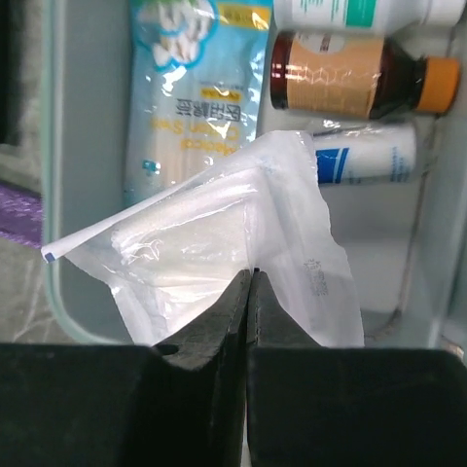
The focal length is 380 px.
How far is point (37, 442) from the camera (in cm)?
2.9
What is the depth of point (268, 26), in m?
0.24
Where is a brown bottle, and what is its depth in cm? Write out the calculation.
Position in the image: (363, 77)
Edges: (271, 68), (456, 85)
Size in pixels = √((456 - 271)² + (85 - 68)²) = 186 px
Actual size ≈ 10.0 cm
Distance = focal length · actual size / size in pixels = 380 · 10.0 / 186 = 20.4 cm
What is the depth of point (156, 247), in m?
0.15
